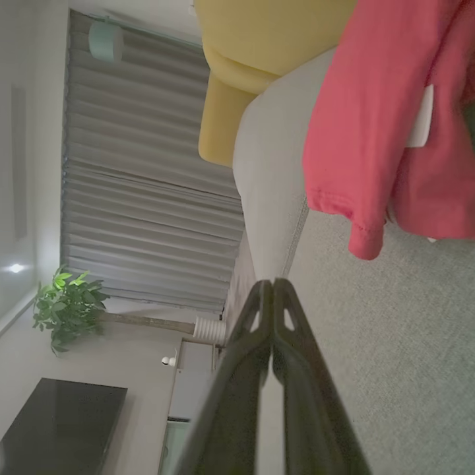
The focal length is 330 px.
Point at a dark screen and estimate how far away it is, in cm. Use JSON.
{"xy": [57, 429], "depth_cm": 236.4}
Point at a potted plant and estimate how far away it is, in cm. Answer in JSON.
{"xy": [68, 307], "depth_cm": 309.6}
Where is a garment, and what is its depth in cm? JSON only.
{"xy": [394, 132], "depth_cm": 14.7}
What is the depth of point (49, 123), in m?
3.191
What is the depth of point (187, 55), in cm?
314.5
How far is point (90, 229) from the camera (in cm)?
376.2
